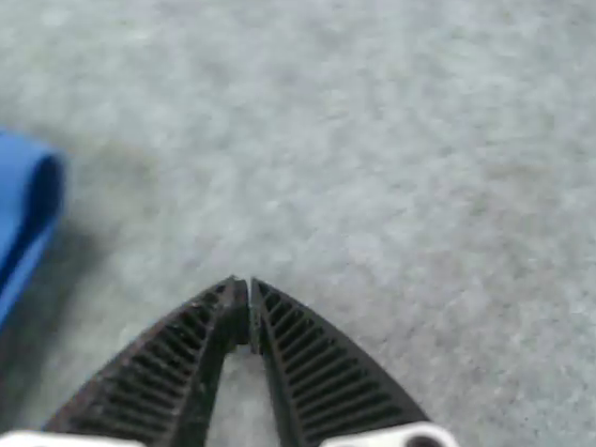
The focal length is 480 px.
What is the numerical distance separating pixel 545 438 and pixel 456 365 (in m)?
0.04

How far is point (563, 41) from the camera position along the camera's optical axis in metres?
0.16

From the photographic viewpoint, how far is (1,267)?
0.392 feet

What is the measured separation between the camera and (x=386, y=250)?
0.486 ft

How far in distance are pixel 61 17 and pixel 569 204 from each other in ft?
0.53

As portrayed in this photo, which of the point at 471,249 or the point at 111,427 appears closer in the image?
the point at 111,427

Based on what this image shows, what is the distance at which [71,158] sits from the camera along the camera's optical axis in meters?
0.13

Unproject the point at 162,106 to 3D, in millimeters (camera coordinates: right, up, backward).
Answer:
(-38, 33, -134)

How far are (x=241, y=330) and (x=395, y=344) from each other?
0.05 m

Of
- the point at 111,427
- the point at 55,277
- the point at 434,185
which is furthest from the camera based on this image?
the point at 434,185

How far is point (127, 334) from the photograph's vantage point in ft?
0.43

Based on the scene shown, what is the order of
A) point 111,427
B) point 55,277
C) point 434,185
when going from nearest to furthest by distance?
point 111,427 < point 55,277 < point 434,185

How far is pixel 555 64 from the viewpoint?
16.0cm

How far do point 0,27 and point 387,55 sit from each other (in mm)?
108

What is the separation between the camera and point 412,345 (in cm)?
15.0

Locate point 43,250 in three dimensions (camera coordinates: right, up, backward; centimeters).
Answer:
(-6.7, -0.7, -12.5)

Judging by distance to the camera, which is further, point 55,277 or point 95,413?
point 55,277

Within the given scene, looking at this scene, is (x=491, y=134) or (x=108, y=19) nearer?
(x=108, y=19)

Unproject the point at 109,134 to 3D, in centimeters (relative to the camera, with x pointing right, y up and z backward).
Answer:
(-5.2, 2.4, -13.1)

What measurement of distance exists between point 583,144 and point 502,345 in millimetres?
70

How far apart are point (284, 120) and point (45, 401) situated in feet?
0.33

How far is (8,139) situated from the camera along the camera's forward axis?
0.392ft

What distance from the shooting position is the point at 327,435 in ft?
0.28
